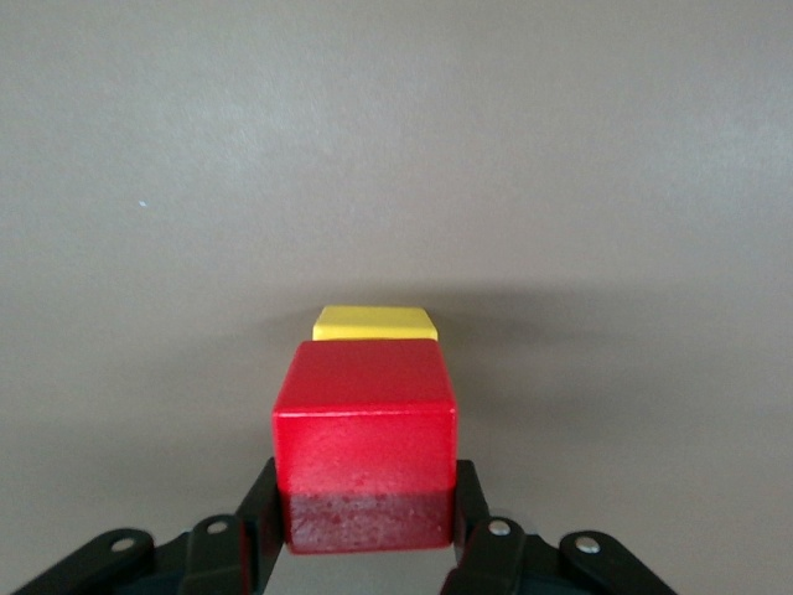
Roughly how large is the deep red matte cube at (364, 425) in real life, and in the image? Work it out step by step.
Physical span ≈ 6.5 cm
Edge pixels: (364, 340), (364, 549)
Span in pixels = 549 - 340 = 209 px
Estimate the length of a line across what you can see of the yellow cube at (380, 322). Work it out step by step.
Physical span ≈ 5.1 cm
Edge pixels: (315, 322), (431, 322)
Span in pixels = 431 - 315 = 116 px
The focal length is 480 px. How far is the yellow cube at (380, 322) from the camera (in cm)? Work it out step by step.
Depth = focal length · physical span / span in pixels = 480 · 5.1 / 116 = 21.1 cm
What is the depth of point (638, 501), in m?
0.26
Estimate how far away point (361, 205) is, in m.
0.23
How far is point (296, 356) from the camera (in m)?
0.16
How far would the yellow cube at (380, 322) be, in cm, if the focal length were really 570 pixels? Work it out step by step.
Depth = focal length · physical span / span in pixels = 570 · 5.1 / 116 = 25.1 cm
